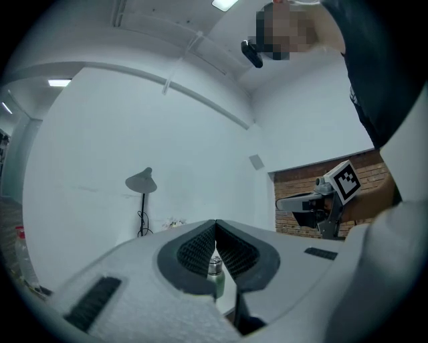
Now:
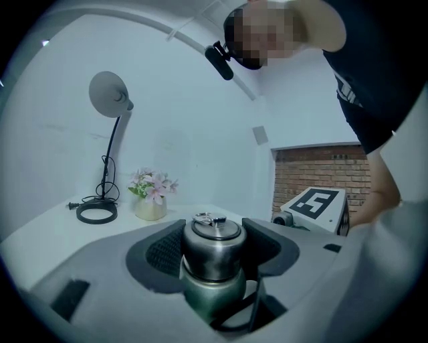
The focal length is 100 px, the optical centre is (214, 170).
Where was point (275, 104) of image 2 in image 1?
[267, 130]
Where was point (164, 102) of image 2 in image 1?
[174, 160]
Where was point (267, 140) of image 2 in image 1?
[263, 165]
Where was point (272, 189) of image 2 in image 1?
[273, 208]
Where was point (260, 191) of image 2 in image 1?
[262, 212]
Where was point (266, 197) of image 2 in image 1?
[268, 217]
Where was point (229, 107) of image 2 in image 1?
[225, 146]
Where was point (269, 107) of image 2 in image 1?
[262, 133]
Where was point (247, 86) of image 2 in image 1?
[239, 119]
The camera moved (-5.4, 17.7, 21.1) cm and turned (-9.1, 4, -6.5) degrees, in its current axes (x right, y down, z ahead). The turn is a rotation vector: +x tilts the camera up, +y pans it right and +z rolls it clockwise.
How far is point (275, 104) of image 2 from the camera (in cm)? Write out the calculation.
Same point in image 1: (267, 130)
Lens distortion: too large to triangulate
Depth ≈ 115.0 cm
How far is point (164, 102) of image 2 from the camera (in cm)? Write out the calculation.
Same point in image 1: (174, 160)
Lens distortion: too large to triangulate
Depth ≈ 50.4 cm
